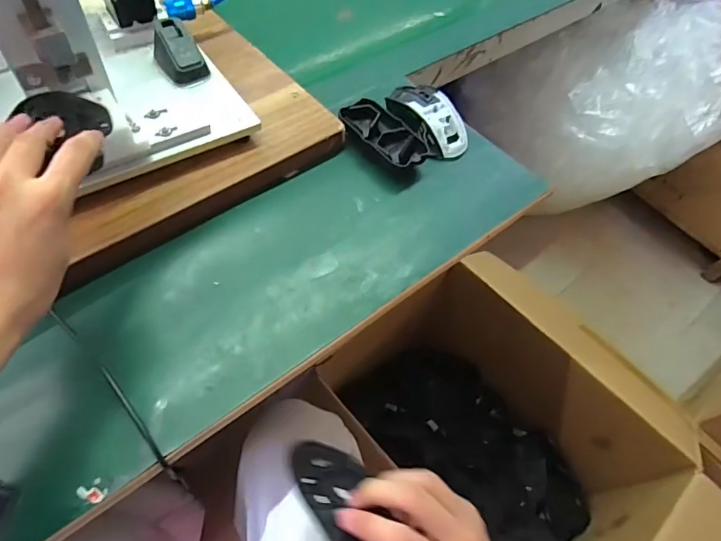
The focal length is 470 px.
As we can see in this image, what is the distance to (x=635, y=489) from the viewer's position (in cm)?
86.3

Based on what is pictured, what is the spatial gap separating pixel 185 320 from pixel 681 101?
39.92 inches

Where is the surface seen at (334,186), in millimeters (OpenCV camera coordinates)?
(-30, -91, 501)

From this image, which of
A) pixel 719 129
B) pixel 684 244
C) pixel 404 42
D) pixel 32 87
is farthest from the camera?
pixel 684 244

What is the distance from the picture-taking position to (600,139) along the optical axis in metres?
1.017

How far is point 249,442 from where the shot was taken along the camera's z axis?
0.517 m

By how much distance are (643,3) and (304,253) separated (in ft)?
3.348

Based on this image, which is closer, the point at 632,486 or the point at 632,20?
the point at 632,486

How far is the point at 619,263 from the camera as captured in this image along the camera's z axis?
163.5 cm

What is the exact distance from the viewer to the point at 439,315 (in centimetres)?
103.8

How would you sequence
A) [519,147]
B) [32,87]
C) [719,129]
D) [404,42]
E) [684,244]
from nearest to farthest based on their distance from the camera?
[32,87] → [404,42] → [719,129] → [519,147] → [684,244]

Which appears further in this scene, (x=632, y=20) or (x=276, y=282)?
(x=632, y=20)

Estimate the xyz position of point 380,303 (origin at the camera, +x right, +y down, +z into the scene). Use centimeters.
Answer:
(1.7, 3.1, 43.5)

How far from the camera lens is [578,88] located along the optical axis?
38.34 inches

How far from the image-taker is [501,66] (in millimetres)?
1084

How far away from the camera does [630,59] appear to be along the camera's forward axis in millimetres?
996

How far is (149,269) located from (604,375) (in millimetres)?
784

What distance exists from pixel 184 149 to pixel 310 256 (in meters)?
0.165

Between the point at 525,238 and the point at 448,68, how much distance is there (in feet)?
2.717

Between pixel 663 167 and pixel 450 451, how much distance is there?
743 millimetres

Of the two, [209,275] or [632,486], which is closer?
[209,275]

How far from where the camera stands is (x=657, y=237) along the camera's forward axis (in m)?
1.541

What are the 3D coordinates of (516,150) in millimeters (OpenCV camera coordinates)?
(365, -285, 1133)
